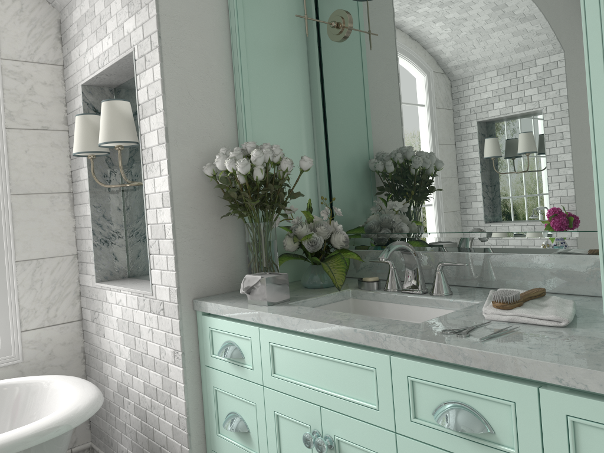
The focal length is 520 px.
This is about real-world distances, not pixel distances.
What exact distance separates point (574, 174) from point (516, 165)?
20 centimetres

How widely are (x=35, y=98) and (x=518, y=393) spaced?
9.45ft

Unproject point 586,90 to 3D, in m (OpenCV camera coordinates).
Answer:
(0.91, -0.37, 1.68)

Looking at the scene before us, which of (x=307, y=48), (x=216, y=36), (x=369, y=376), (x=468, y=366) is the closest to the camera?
(x=468, y=366)

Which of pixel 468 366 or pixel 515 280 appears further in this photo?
pixel 515 280

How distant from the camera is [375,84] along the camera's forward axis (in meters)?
2.33

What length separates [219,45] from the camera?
2362mm

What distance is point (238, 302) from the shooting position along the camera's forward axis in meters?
2.05

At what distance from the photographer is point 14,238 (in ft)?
9.38

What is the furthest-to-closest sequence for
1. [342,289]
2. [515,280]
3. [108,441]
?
[108,441], [342,289], [515,280]

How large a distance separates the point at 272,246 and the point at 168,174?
0.53 m

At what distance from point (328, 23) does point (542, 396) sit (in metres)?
1.85

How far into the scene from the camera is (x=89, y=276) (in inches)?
116

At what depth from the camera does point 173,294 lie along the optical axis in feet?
7.17

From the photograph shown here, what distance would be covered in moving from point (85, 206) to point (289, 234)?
134cm

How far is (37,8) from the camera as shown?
300cm

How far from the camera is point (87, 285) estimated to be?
2.99 metres

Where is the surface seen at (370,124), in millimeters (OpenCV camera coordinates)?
(311, -361, 2365)

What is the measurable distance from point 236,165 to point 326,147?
0.70 metres

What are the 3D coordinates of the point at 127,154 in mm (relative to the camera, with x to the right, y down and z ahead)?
(-967, -279, 2900)

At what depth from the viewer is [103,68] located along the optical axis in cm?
261

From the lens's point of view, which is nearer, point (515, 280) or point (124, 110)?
point (515, 280)

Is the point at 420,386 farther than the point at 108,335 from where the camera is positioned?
No
